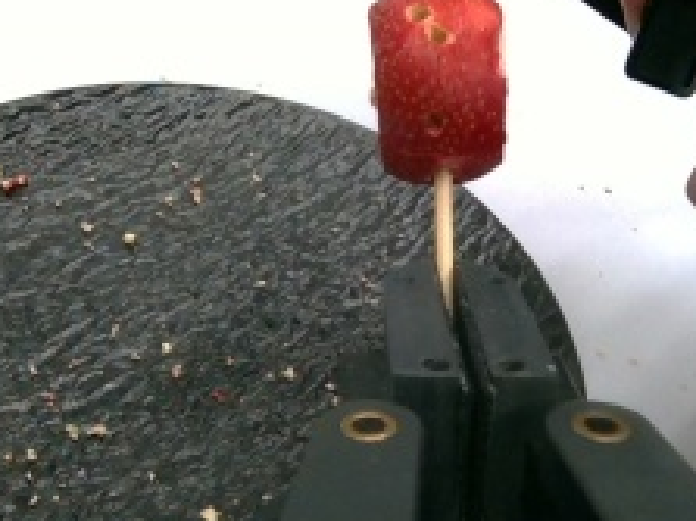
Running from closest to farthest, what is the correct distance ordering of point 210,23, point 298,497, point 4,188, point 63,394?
1. point 298,497
2. point 63,394
3. point 4,188
4. point 210,23

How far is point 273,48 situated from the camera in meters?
0.336

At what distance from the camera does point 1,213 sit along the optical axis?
19.9cm

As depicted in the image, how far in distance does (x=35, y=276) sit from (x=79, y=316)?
18 mm

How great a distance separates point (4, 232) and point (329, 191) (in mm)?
105

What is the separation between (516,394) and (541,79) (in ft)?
1.143

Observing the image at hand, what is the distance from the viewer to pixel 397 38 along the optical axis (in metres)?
0.093

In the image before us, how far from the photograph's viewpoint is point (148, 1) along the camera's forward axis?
337mm

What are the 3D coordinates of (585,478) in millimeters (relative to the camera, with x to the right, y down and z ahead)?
(22, 20, 62)

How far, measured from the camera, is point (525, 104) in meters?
0.362

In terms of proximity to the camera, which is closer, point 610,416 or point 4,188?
point 610,416

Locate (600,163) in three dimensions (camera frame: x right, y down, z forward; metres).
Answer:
(0.128, -0.049, 0.338)

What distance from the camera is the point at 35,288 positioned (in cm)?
18.7

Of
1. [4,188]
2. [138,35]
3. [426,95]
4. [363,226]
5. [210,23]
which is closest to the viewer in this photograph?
[426,95]

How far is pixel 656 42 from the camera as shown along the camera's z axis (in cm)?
16.0

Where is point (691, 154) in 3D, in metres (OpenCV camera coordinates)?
(0.191, -0.059, 0.369)

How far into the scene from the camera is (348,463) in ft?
0.215

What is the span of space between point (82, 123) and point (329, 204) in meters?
0.086

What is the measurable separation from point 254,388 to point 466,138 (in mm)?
112

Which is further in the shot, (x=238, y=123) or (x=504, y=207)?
(x=504, y=207)

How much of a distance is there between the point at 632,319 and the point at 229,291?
6.13 inches

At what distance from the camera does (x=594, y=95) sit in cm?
39.1

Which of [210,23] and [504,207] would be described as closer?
[504,207]
